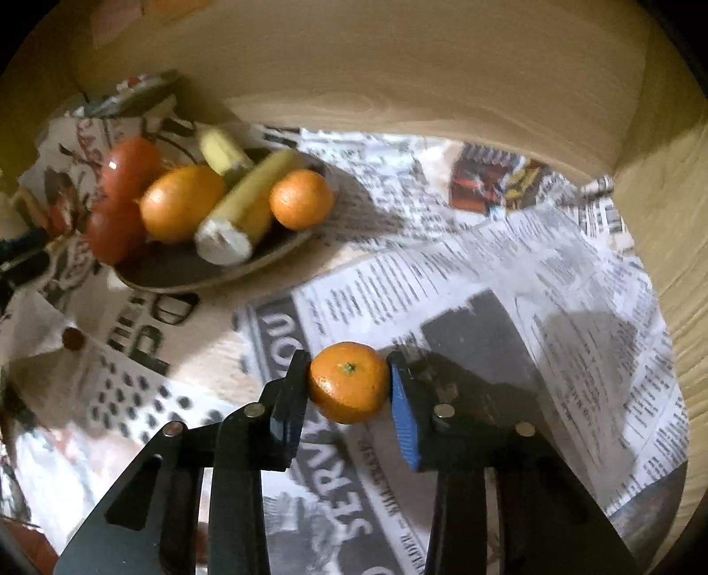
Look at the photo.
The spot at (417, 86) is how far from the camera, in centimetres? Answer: roughly 19.0 centimeters
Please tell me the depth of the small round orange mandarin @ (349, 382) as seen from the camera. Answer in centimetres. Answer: roughly 9.7 centimeters
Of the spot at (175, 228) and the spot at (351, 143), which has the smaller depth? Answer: the spot at (175, 228)
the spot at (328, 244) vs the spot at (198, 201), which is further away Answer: the spot at (328, 244)
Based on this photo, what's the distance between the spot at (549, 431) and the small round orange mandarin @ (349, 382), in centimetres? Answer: roughly 11.6 centimeters
